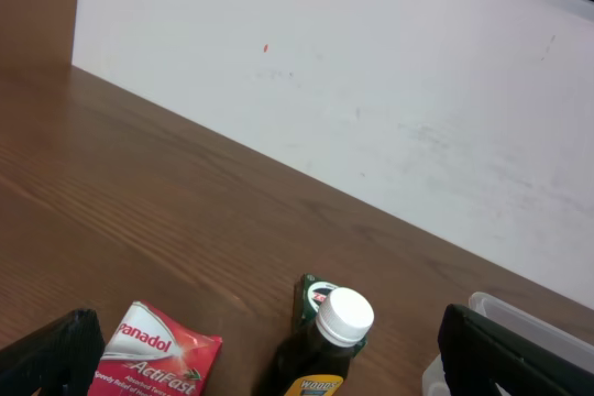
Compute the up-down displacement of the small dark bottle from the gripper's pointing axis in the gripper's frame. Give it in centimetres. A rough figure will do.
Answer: Down by 12 cm
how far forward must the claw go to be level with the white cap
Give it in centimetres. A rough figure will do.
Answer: 8 cm
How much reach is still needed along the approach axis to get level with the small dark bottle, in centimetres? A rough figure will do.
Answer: 8 cm
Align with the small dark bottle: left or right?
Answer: Right
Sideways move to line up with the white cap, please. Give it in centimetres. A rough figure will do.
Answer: Right by 5 cm
